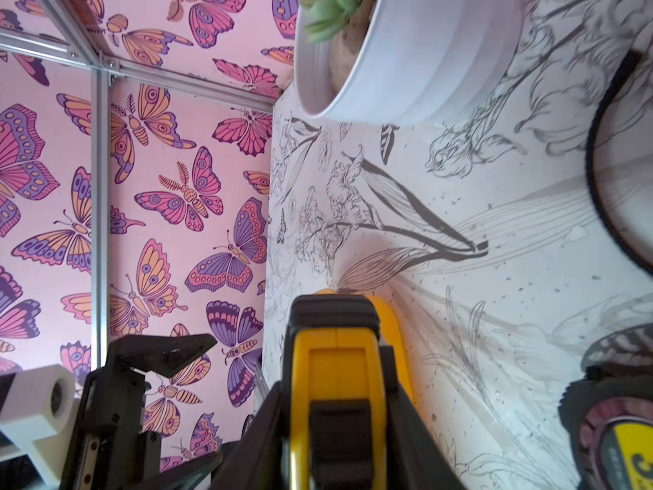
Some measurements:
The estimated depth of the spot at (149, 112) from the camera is 0.701 m.
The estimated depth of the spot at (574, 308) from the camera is 0.145 m.
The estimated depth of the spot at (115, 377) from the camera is 0.236 m.
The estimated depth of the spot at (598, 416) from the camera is 0.110 m.
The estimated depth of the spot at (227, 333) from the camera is 0.840 m.
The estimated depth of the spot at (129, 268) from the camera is 0.722 m.
